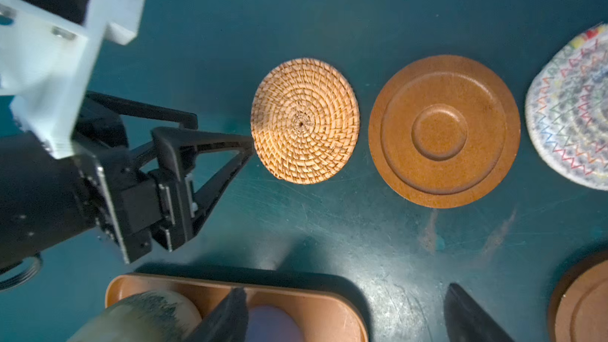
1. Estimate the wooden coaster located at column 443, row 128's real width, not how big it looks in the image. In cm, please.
10.9 cm or so.
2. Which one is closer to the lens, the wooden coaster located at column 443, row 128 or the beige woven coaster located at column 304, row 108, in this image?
Going with the wooden coaster.
